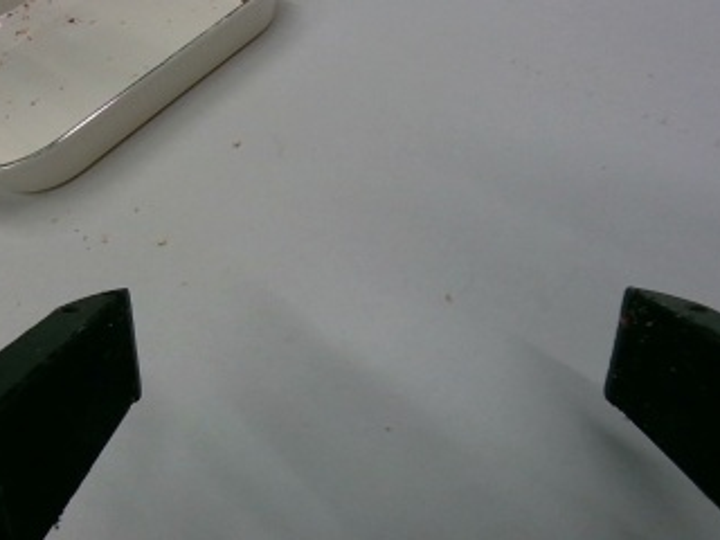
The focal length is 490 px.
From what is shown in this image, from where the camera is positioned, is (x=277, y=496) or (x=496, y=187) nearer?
(x=277, y=496)

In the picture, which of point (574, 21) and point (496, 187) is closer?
point (496, 187)

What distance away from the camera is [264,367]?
0.394 feet

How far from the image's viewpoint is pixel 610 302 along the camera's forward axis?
0.397 feet

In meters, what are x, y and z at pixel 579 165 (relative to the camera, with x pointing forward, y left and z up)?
(0.145, -0.063, 0.030)

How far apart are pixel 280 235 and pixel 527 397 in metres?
0.078

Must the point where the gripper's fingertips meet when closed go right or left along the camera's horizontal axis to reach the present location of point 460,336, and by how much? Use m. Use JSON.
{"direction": "right", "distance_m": 0.023}

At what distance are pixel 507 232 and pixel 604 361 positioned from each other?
0.040m

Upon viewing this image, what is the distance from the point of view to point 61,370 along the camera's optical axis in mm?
66

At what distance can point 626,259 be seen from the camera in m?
0.127

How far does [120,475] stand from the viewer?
109mm

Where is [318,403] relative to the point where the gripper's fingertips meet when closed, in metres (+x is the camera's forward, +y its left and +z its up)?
(0.001, 0.010, -0.023)

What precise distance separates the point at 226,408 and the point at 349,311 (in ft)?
0.127

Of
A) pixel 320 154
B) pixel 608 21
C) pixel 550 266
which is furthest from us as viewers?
pixel 608 21

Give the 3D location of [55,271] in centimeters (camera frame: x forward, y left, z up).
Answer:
(14.4, 9.4, 0.0)

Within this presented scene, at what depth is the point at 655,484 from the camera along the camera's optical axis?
0.099 meters

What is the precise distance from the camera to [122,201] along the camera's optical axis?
0.156 meters

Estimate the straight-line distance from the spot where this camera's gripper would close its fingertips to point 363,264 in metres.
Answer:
0.023

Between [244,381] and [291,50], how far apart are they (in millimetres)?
135

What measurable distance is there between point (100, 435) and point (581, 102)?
0.160 meters

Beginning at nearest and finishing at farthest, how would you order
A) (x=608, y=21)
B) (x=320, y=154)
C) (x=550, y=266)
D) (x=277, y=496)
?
(x=277, y=496) < (x=550, y=266) < (x=320, y=154) < (x=608, y=21)

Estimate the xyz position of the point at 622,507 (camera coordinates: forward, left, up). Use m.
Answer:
(0.098, -0.050, -0.046)

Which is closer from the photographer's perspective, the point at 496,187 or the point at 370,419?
the point at 370,419

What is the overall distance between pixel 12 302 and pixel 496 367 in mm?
138

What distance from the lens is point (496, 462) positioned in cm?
10.4

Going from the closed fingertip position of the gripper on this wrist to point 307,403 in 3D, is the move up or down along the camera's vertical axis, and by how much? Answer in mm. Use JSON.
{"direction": "down", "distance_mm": 23}

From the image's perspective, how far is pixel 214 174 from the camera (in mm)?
158
